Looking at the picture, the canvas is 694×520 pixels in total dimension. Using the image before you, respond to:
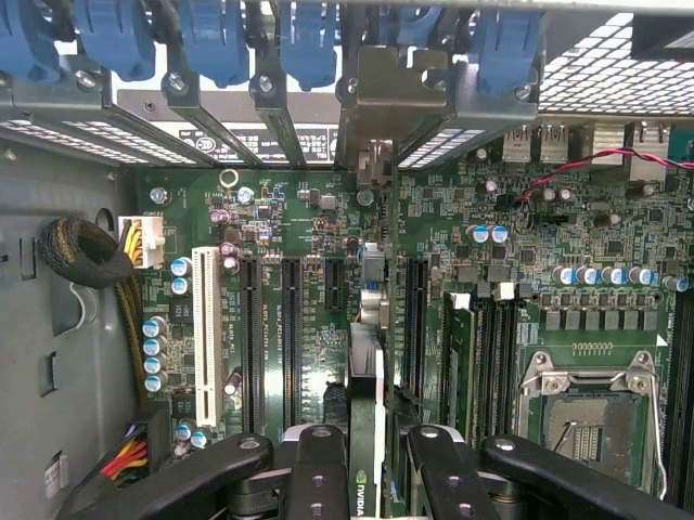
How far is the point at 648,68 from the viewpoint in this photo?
12.4 cm

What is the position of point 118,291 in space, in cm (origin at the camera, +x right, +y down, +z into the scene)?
(-10.7, 1.3, 19.9)

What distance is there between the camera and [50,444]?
15.5 cm

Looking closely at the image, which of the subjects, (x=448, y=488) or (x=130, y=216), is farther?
(x=130, y=216)

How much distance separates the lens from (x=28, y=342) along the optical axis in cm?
14.4

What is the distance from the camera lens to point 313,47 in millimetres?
86

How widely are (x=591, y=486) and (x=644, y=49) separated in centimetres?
8.6

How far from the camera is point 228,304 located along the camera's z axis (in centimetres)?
21.3

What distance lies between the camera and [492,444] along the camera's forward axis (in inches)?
3.89

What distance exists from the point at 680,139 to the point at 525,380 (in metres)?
0.142

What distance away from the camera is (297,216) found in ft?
0.692

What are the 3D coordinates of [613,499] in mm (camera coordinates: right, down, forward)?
(49, 43, 78)

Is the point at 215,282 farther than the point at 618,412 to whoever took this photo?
No

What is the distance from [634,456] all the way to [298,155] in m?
0.237

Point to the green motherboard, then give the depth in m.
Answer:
[542,239], 0.217 m

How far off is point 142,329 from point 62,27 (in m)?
0.151

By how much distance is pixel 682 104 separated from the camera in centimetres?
16.2

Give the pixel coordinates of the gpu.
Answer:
(367, 379)

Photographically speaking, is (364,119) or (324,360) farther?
(324,360)
